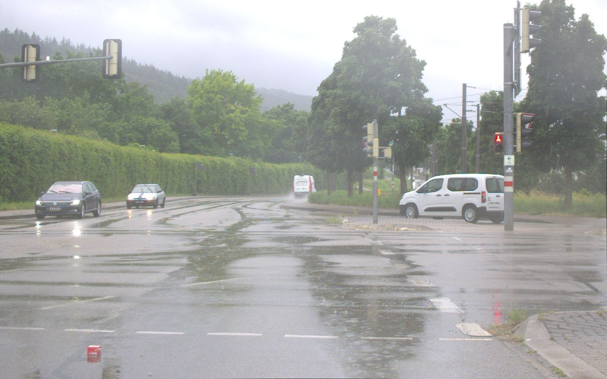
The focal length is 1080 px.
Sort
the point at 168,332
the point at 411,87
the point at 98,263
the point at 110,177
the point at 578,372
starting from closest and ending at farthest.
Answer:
the point at 578,372 < the point at 168,332 < the point at 98,263 < the point at 411,87 < the point at 110,177

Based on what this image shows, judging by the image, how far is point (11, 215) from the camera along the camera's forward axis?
41595mm

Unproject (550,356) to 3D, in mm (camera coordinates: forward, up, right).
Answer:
(9147, -1433, 2103)

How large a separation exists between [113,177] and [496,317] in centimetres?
6465

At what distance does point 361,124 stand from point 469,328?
4287cm

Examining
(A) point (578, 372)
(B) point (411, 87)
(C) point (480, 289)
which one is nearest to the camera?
(A) point (578, 372)

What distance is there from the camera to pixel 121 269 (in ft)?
56.5

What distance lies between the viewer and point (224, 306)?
12209 mm

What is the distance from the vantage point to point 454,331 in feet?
34.6

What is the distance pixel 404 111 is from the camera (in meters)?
55.6

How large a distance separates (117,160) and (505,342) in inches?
2637

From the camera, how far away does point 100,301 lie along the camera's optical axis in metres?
12.9

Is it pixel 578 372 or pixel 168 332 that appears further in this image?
pixel 168 332

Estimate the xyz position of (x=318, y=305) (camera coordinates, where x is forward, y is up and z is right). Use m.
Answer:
(12.68, -1.40, 0.20)

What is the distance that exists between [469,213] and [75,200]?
1498cm

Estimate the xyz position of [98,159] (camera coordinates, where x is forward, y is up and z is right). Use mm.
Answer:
(68455, 1607, -12851)

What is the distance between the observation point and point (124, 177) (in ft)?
255

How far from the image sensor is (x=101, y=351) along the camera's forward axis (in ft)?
29.3

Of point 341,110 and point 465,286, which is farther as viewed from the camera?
point 341,110

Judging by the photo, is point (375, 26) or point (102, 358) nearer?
point (102, 358)

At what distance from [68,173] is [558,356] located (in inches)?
2132

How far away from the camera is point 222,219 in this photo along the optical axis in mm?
37898

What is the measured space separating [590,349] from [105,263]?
1098 cm
